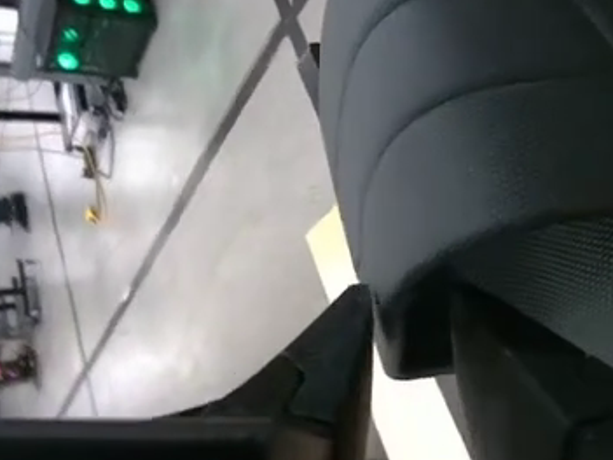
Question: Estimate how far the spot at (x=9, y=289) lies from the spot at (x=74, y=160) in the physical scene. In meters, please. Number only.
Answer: 1.873

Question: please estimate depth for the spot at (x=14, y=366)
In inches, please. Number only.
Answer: 195.2

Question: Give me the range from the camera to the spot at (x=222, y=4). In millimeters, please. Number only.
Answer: 2266

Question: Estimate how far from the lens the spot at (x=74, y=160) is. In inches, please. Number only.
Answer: 151.9

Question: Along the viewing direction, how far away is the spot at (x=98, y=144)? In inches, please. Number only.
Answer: 138.8

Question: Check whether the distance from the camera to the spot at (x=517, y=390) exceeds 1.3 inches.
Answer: Yes.

